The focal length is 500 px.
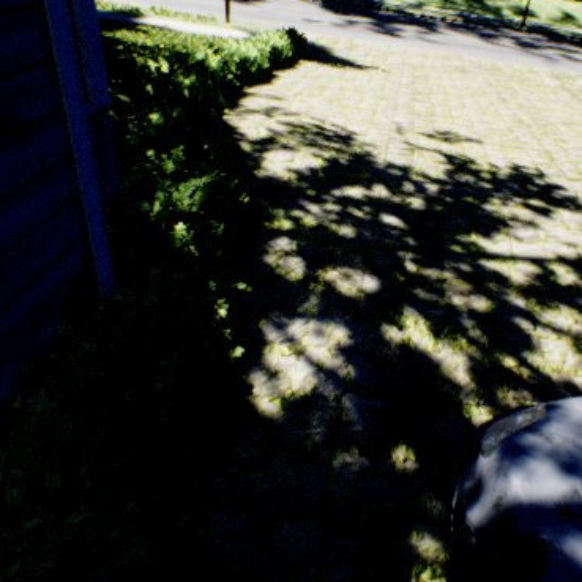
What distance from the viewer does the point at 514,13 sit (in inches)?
1110

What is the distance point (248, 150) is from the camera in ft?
22.7

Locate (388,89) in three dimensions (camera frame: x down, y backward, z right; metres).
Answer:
(-4.92, -11.59, 2.40)

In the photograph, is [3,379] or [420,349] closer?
[3,379]

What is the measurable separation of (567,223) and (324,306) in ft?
11.5

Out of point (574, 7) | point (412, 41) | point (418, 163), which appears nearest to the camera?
point (418, 163)

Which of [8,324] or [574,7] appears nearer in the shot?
[8,324]

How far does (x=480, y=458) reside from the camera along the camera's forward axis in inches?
94.5

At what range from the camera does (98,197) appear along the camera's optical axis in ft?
9.73

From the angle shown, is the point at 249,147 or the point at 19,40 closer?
the point at 19,40

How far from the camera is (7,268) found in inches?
95.8

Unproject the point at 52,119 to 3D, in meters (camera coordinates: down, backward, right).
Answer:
(-0.82, -2.48, -1.09)

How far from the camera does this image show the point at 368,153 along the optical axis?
7.09 meters

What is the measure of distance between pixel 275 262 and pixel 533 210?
3473 mm

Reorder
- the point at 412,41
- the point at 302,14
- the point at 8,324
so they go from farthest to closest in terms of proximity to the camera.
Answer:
the point at 302,14 → the point at 412,41 → the point at 8,324

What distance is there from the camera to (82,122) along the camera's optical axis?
2669 millimetres

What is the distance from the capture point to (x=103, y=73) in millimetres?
3687

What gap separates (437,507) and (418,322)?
5.29 ft

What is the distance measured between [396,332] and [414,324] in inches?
7.7

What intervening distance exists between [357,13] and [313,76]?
14478 millimetres

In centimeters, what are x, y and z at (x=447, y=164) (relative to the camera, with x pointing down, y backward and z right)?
(-184, -695, 229)

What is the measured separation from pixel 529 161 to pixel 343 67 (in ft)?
27.0

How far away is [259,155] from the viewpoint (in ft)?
22.4
